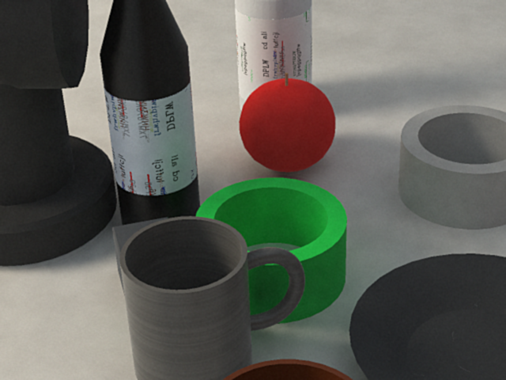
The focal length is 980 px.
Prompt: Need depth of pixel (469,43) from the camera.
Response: 978 mm

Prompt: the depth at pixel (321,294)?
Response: 637 mm

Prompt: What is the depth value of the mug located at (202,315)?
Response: 544 mm

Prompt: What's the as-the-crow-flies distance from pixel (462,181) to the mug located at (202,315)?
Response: 244 mm

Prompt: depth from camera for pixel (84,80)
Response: 939 mm

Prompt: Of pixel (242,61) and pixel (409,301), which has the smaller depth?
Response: Pixel (409,301)

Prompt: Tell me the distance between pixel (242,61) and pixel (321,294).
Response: 278 mm

